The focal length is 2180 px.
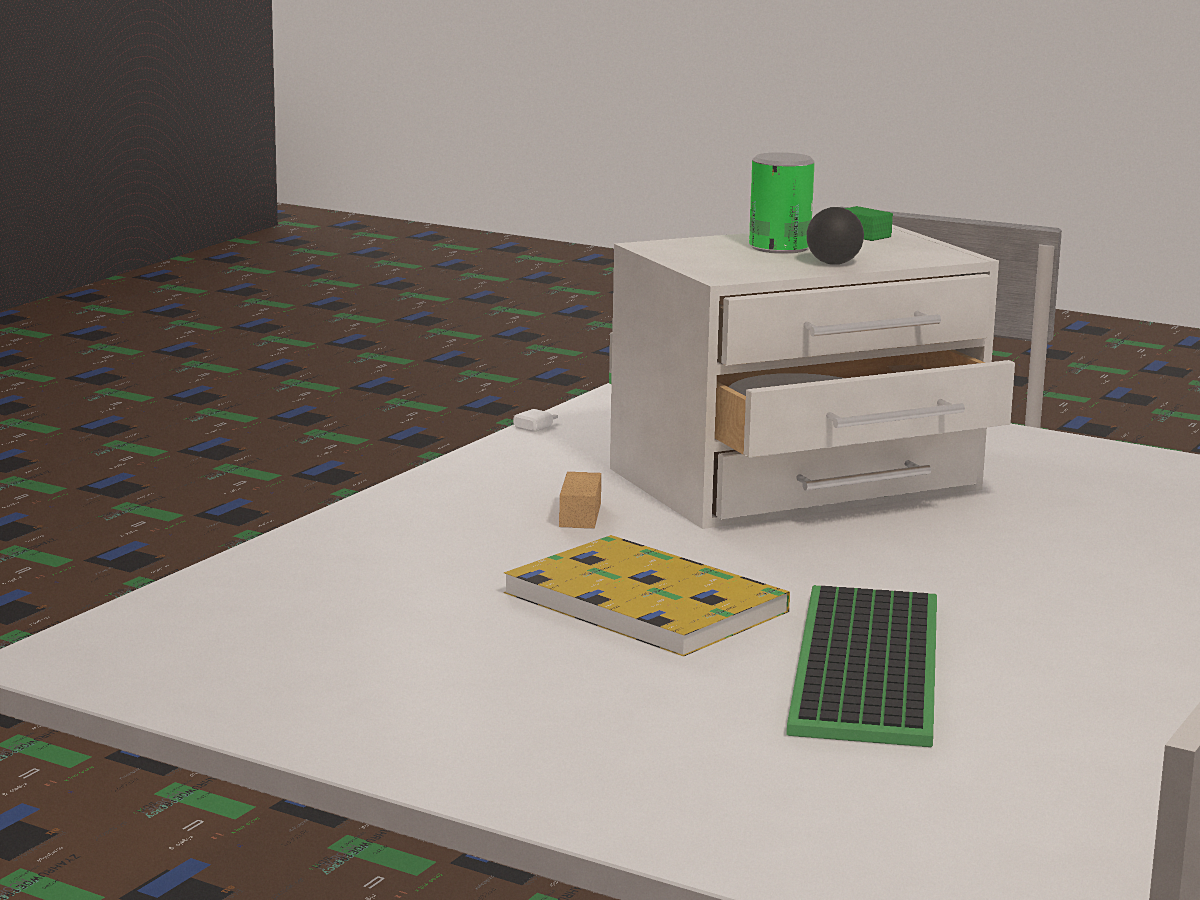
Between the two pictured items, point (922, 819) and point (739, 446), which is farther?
point (739, 446)

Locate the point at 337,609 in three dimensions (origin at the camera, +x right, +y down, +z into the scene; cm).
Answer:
(-26.9, 16.4, 223.6)

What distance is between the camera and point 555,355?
249.78 inches

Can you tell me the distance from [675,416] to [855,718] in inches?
25.68

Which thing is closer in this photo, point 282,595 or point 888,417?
point 282,595

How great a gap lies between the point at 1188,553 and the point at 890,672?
555 mm

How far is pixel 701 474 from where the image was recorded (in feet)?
8.150

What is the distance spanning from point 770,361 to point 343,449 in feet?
10.048

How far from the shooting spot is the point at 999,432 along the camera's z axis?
2893mm

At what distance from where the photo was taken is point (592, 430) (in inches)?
112.94

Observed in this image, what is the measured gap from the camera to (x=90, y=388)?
5916mm

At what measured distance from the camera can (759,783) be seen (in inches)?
73.39

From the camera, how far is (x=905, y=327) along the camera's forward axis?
8.292 feet

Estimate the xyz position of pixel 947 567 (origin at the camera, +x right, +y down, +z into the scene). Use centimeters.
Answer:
(38.1, 12.9, 238.9)

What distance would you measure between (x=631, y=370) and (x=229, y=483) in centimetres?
268.8

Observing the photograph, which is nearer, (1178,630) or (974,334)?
(1178,630)

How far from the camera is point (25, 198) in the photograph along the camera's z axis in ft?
22.221
